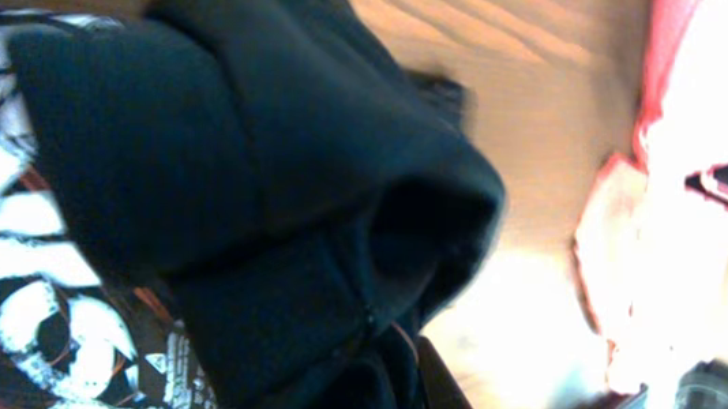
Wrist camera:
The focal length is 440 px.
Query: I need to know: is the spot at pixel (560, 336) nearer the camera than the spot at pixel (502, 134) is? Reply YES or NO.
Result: NO
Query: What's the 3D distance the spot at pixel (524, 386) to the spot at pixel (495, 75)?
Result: 29.7 centimetres
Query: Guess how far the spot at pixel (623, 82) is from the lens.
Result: 42.5 centimetres
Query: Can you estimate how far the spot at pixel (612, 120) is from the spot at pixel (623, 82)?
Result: 4.0 centimetres
